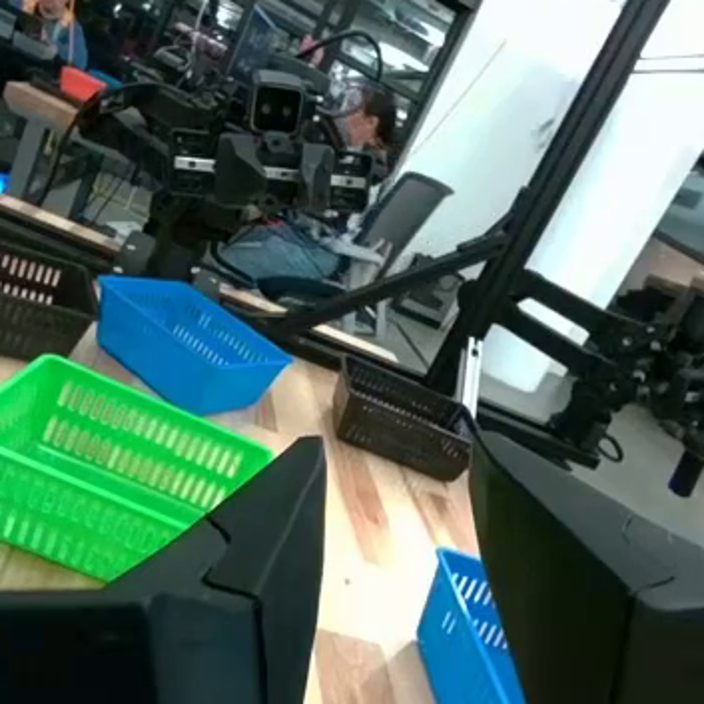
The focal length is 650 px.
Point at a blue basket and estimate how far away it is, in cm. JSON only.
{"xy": [168, 334], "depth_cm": 52.0}
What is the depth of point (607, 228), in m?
2.703
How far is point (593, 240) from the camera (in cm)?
272.0
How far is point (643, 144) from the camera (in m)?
2.621
